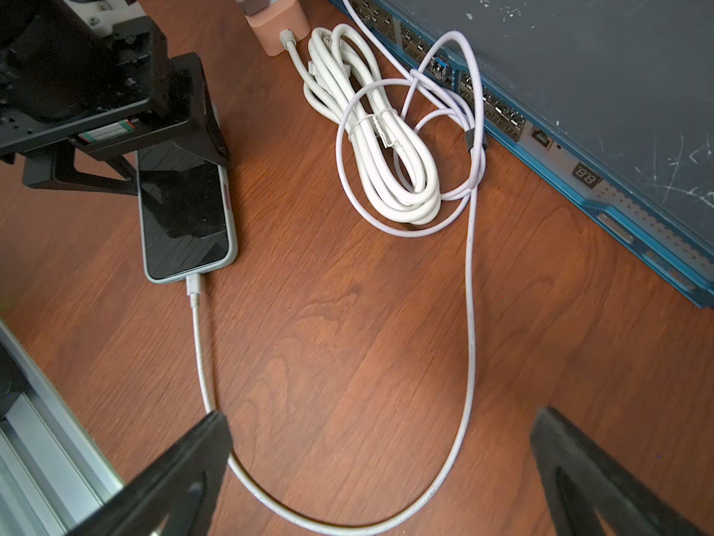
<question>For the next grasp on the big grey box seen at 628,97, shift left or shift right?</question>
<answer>right</answer>
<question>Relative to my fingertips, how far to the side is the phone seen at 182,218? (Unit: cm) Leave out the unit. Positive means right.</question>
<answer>-17.1</answer>
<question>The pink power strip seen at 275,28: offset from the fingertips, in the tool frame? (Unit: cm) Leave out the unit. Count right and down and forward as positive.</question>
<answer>(-10.6, -13.1, 28.1)</answer>
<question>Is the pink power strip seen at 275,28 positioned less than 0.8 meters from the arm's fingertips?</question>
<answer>Yes</answer>
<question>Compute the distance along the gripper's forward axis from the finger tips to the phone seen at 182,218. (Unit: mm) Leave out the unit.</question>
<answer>179</answer>
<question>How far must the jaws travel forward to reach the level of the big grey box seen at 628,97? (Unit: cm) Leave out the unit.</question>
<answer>14.7</answer>
